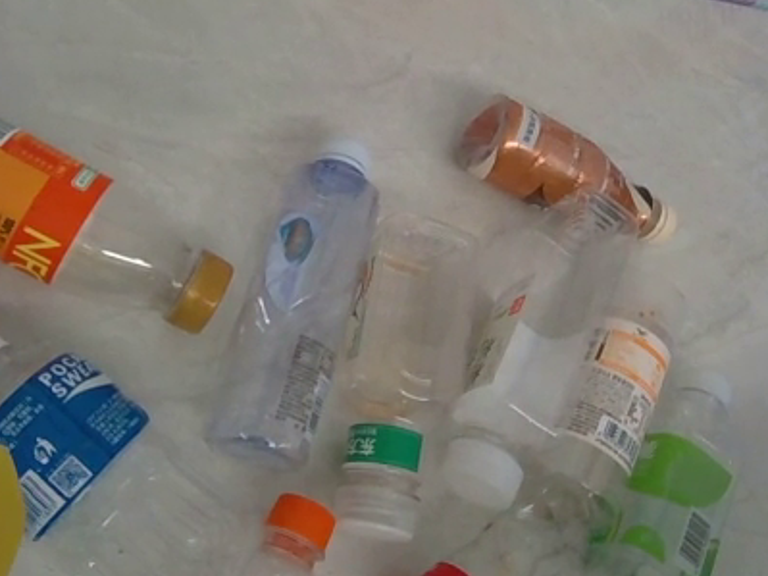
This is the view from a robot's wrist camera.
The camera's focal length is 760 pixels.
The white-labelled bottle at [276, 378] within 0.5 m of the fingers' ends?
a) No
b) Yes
b)
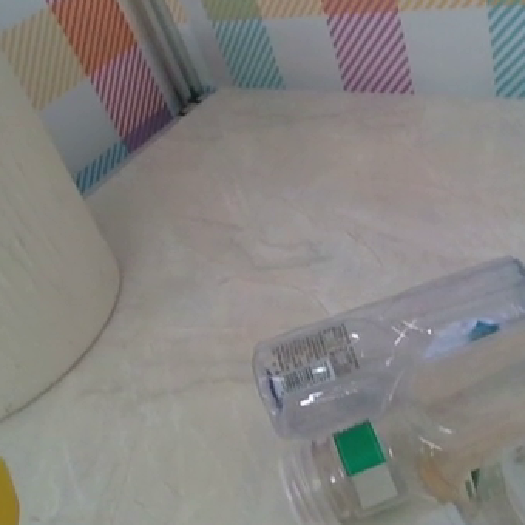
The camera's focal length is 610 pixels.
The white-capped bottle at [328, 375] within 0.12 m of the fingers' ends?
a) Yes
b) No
b)
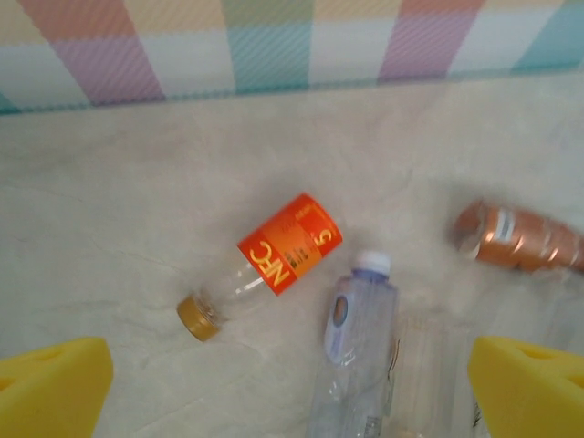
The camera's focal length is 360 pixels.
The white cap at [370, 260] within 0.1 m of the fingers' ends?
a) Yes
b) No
b)
